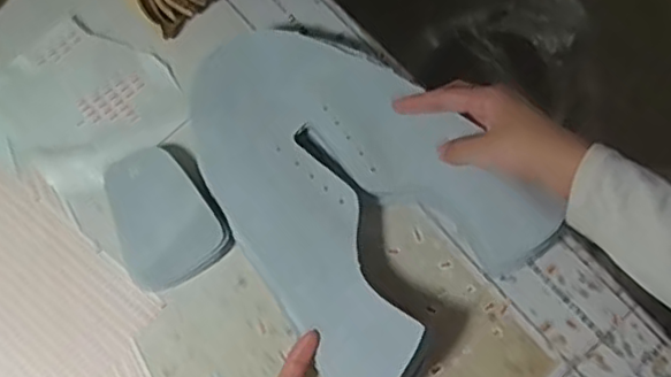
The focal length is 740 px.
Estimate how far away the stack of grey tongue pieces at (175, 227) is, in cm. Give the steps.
Edges: (123, 158), (194, 276)
Physical span ≈ 10.4 cm
Span in pixels = √((194 − 123)² + (276 − 158)²) = 138 px
Distance = focal length × physical span ÷ span in pixels = 740 × 10.4 ÷ 138 = 55.8 cm
